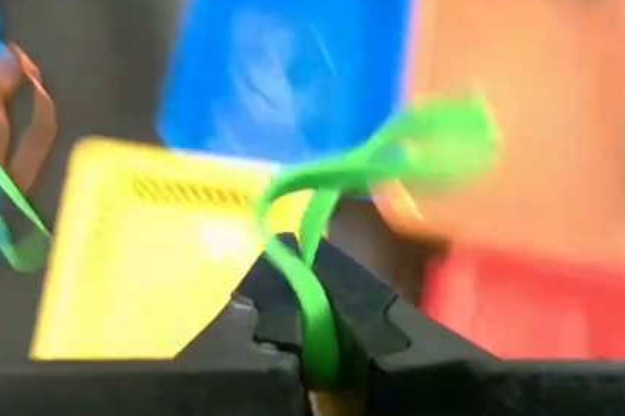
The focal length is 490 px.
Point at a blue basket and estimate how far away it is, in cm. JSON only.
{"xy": [284, 81], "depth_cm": 29.8}
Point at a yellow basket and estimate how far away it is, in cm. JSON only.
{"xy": [154, 252], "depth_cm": 27.2}
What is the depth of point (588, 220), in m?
0.257
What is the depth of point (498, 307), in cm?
27.7
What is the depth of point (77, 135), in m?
0.287
